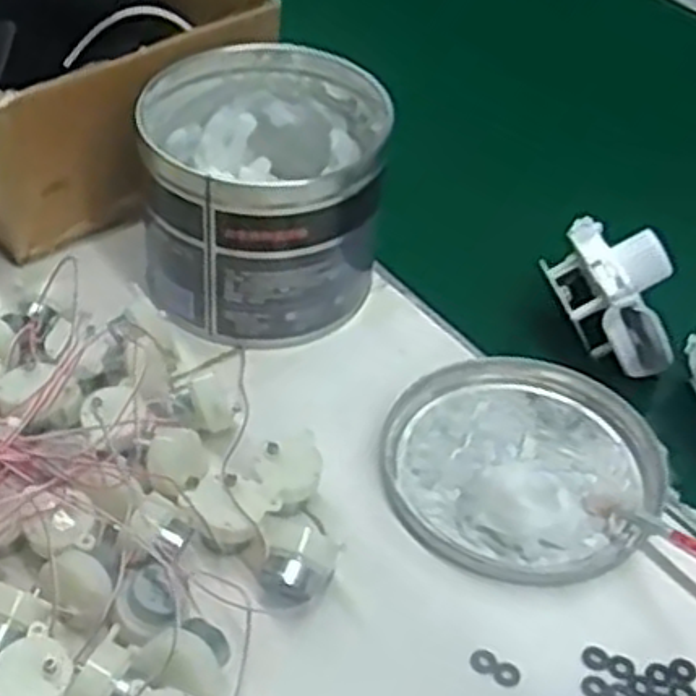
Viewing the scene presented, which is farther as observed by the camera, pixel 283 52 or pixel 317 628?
pixel 283 52

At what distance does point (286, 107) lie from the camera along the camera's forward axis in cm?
57.2

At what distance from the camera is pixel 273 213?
48.6 cm

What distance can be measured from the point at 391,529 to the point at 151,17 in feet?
1.227

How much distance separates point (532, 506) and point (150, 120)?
0.286 m

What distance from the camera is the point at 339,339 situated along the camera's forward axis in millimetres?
533

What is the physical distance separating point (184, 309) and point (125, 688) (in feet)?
0.747

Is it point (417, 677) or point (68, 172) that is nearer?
point (417, 677)

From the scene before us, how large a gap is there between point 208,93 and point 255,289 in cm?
12.7

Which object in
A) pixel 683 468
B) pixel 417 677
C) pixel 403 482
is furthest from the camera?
pixel 683 468

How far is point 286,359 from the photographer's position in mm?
521

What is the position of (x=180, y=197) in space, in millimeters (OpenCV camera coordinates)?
(-85, -75, 500)

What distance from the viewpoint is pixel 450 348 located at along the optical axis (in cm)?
52.7

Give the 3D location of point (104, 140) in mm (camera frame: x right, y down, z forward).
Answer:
(-134, -113, 539)

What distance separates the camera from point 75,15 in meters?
0.640

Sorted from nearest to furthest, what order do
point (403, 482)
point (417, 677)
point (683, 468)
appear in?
point (417, 677) → point (403, 482) → point (683, 468)

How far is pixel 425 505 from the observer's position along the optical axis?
464 mm

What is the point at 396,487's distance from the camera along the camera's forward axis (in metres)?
0.465

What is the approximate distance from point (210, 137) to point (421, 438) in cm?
21.3

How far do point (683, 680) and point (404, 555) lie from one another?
0.409 feet

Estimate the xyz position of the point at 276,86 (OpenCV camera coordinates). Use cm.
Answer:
(-4.2, -14.4, 56.7)

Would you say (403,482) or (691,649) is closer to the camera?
(691,649)

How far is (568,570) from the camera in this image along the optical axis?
0.442 meters
